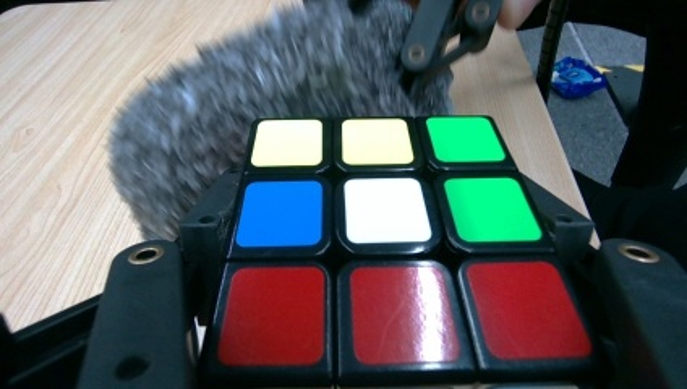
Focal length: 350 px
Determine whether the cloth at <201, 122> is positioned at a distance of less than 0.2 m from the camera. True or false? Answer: true
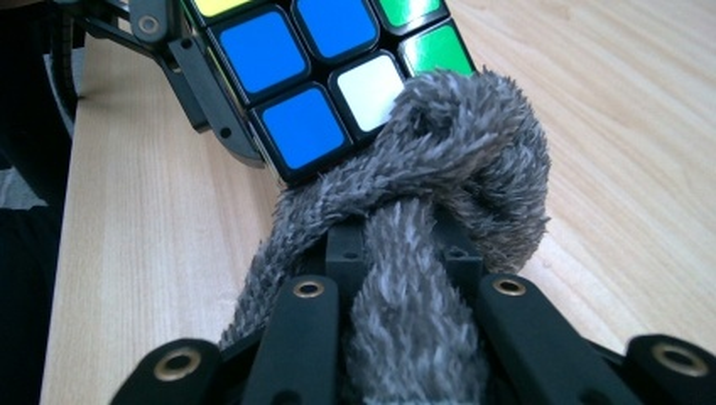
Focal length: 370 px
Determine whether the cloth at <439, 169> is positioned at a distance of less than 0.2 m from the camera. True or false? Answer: true
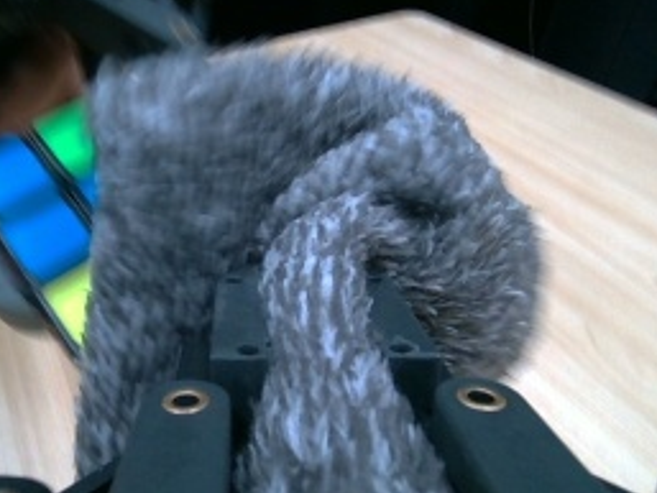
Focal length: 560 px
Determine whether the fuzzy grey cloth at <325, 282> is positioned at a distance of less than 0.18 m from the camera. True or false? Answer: true
